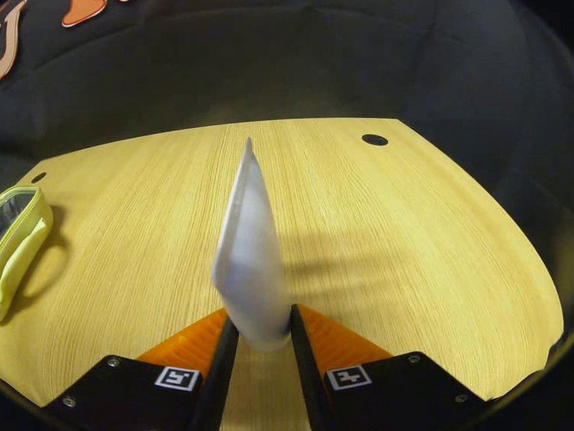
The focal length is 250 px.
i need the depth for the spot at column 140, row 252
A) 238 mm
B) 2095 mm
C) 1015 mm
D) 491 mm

A

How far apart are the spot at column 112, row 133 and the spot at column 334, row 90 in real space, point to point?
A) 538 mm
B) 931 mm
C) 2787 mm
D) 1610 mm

A

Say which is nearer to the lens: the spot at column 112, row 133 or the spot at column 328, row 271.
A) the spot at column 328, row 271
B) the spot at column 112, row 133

A

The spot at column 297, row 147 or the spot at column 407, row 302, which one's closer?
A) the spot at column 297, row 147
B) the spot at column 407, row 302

B

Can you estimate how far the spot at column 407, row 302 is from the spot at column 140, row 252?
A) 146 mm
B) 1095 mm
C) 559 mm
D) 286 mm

D

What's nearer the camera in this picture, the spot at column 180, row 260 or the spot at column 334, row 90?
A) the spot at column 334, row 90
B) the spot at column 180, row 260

B

